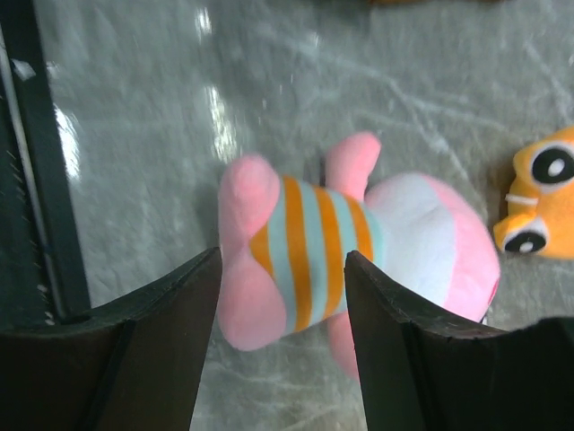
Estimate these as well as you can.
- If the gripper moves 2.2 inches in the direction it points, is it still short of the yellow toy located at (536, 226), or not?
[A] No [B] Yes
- B
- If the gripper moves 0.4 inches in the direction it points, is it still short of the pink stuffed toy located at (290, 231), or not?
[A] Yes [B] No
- A
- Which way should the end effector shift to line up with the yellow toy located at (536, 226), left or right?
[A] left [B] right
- B
